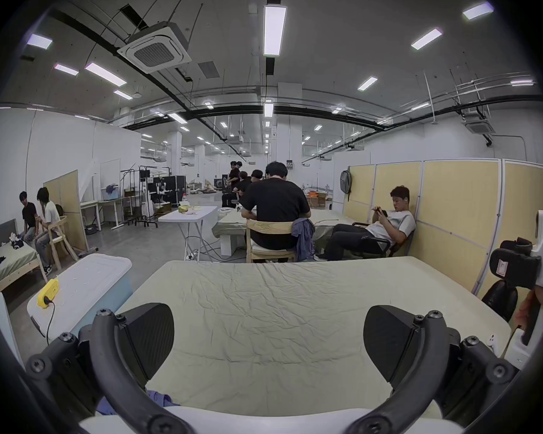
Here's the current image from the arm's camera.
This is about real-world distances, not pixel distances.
Input: What distance is there between point (302,285) and point (340,193)?
Output: around 316 centimetres
Input: Next, the distance between point (378,199) and point (317,247).
Output: around 118 centimetres
Input: Seen from the camera, which is farther off, point (226,79) or point (261,242)?
Output: point (226,79)
Input: Give me the depth of point (353,360).
Output: around 40 centimetres
Input: If I'm looking through this camera, how far away is point (302,285)?
Output: around 87 centimetres
Input: How far back from the lens is point (317,247)?
Output: around 221 centimetres
Input: What depth would a depth sensor at the camera report for point (378,199)?
Output: around 223 centimetres
Input: How far away does point (340,193) sit from the point where this was shot?
Output: around 358 centimetres
